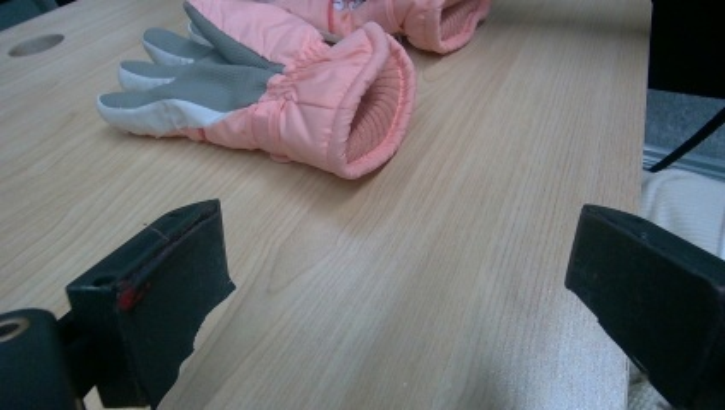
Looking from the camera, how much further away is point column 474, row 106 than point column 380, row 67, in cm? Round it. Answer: approx. 5 cm
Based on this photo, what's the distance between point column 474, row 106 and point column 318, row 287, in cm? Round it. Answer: approx. 15 cm
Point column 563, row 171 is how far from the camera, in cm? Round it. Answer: approx. 18 cm
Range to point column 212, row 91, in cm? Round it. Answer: approx. 21 cm
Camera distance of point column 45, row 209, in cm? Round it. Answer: approx. 20 cm
